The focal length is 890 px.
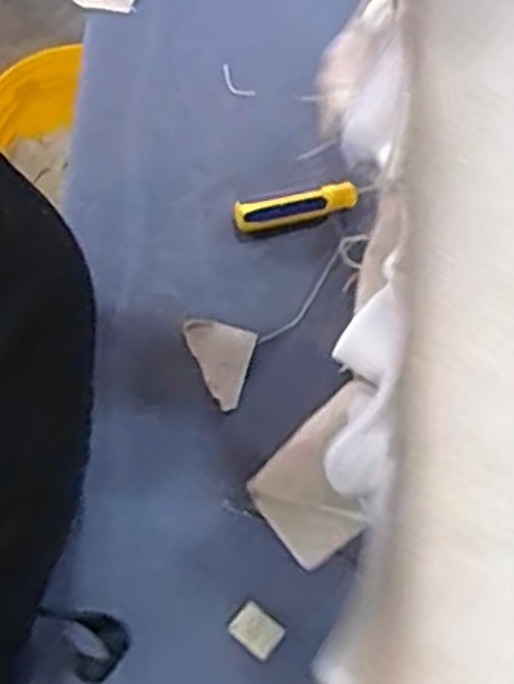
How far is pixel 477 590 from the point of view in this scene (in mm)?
345

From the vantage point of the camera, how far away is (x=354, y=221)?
2.662 ft

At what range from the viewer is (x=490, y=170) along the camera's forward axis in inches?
12.18

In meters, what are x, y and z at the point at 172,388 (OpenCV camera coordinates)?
(-0.070, 0.037, 0.756)

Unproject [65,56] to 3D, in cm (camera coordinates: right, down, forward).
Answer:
(-29.5, -44.0, 134.0)

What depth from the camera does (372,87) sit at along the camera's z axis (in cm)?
62.6

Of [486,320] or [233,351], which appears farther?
[233,351]

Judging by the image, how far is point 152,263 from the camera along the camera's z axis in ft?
2.601

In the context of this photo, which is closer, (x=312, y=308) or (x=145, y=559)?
(x=145, y=559)

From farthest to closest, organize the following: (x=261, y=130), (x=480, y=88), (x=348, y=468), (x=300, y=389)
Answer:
(x=261, y=130) → (x=300, y=389) → (x=348, y=468) → (x=480, y=88)

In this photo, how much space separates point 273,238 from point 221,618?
320 millimetres

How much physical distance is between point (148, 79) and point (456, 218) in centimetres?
61.3

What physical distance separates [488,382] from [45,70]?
118.2 cm

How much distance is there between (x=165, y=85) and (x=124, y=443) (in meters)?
0.358

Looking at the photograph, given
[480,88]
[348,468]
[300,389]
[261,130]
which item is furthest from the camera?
[261,130]

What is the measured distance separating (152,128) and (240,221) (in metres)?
0.138

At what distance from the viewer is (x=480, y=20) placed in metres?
0.295

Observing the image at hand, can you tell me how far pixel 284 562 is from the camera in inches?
28.31

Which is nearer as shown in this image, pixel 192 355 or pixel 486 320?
pixel 486 320

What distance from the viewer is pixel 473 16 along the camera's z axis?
0.968ft

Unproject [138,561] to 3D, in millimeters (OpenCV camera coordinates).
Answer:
(-90, 164, 705)

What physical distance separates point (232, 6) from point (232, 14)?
0.039 feet

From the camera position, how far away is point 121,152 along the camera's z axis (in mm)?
831
